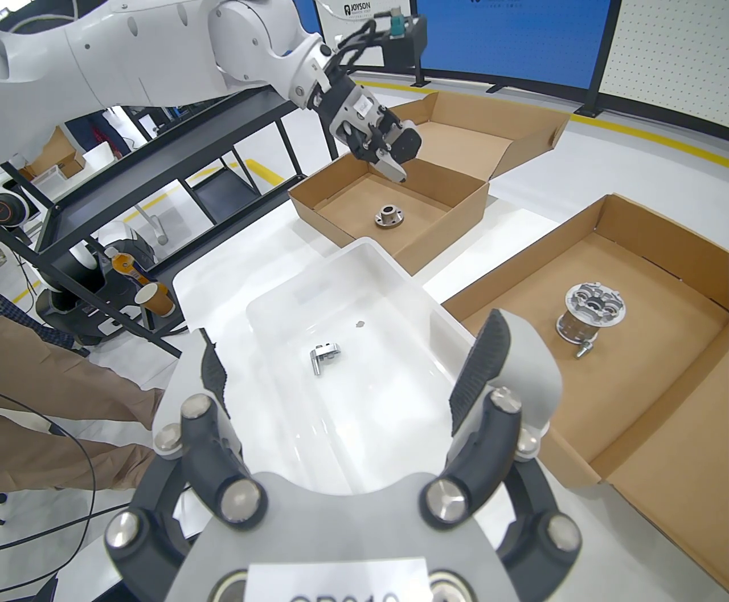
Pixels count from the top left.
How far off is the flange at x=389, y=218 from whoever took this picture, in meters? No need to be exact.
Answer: 0.51m
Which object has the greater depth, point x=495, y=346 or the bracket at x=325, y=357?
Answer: the bracket at x=325, y=357
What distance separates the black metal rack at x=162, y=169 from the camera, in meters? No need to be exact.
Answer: 0.71m
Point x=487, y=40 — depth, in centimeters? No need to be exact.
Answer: 159cm
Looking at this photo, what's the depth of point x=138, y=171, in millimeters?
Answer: 773mm
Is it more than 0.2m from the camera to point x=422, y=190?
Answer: yes
